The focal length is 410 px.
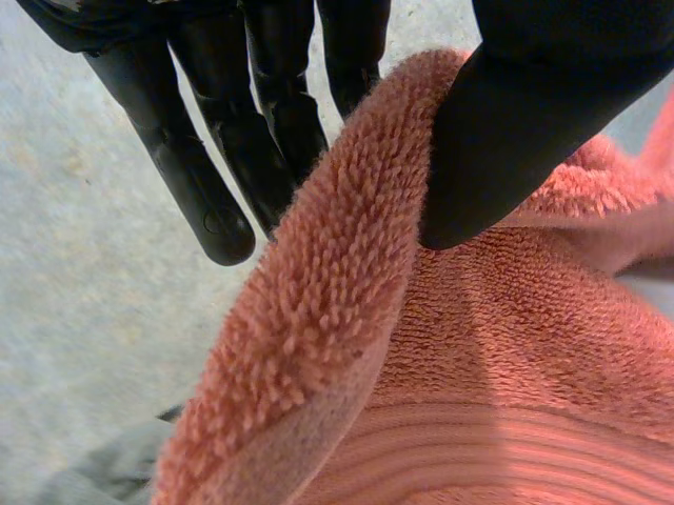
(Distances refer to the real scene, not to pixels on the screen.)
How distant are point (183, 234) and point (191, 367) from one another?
22.0 cm

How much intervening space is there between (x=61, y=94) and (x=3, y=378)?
1.353 feet

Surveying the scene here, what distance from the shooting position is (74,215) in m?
0.600

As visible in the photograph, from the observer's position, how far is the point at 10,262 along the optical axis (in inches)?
22.60

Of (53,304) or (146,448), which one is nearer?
(146,448)

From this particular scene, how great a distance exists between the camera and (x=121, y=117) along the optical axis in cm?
61.5

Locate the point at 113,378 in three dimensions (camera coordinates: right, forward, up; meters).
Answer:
(-0.347, 0.633, -0.189)

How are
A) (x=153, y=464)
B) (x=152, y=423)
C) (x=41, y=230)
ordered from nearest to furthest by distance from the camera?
1. (x=153, y=464)
2. (x=152, y=423)
3. (x=41, y=230)

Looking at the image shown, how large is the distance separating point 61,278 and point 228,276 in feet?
0.782

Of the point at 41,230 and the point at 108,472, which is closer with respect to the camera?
the point at 108,472

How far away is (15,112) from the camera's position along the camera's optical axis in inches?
22.25

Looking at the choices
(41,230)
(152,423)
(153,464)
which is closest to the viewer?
(153,464)

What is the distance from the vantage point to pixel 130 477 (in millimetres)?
417

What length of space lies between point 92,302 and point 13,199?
177mm

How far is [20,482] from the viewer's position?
1.956 feet

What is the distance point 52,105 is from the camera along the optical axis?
22.85 inches

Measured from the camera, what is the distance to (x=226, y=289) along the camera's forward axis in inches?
27.20

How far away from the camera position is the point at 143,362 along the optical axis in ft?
2.129

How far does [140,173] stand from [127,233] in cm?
9.4

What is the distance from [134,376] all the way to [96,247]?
0.682 feet

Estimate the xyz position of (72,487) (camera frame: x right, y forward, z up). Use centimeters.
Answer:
(-25.2, 38.8, -22.0)

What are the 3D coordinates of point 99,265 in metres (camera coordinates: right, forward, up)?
(-0.358, 0.616, -0.014)
